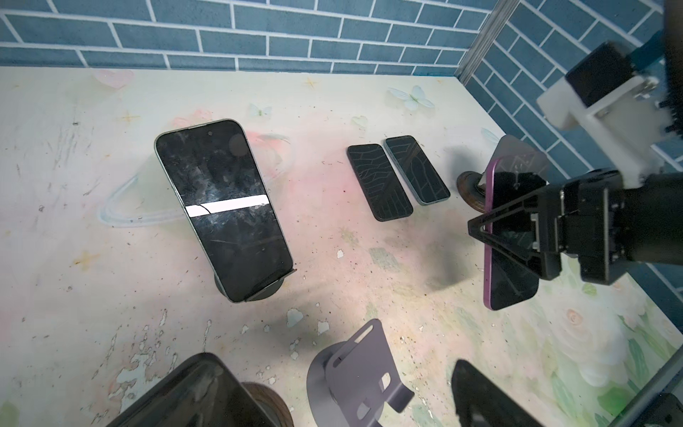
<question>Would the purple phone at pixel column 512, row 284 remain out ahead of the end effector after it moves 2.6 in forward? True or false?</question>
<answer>true</answer>
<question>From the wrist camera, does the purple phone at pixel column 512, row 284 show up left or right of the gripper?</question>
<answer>right</answer>
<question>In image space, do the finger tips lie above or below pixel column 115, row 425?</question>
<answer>above</answer>
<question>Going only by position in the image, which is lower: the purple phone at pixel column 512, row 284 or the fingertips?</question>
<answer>the fingertips</answer>
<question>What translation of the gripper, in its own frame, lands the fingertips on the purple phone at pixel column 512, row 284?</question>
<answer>7.6 in to the right / 2.8 in down / 5.5 in forward</answer>
